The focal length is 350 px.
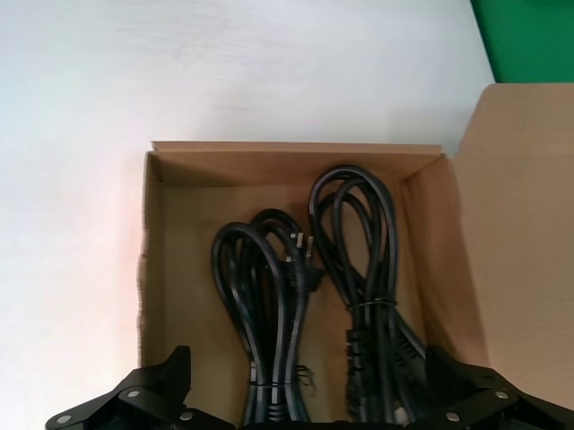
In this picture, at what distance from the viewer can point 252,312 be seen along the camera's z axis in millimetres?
189

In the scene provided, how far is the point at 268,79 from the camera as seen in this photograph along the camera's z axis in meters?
0.273

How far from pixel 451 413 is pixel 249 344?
114mm

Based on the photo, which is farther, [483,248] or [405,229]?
[405,229]

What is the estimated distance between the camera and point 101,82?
0.240 metres

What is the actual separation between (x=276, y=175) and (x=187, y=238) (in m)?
0.069

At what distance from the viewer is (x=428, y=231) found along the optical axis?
0.233m

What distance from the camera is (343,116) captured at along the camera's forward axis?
0.918ft

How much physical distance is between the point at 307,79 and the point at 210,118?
87mm

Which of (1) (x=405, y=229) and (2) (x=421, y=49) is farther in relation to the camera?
(2) (x=421, y=49)

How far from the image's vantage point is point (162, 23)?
0.866 ft

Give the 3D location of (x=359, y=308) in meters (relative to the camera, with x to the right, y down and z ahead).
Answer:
(0.039, 0.052, 0.196)

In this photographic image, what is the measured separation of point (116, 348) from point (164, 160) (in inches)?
4.33

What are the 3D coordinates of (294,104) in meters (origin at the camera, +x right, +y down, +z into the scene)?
(0.005, -0.087, 0.272)

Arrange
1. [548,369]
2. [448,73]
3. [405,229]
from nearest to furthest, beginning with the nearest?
[548,369]
[405,229]
[448,73]

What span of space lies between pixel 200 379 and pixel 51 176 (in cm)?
15.4

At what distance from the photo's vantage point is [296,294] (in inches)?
7.38

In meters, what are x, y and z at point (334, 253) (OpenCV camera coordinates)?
(0.027, 0.022, 0.213)

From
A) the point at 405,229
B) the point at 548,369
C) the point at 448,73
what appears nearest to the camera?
the point at 548,369

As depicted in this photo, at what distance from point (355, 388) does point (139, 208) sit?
16.7 cm

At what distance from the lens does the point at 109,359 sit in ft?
0.644

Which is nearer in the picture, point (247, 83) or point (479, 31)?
point (247, 83)

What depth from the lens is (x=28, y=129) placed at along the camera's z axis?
0.221 metres
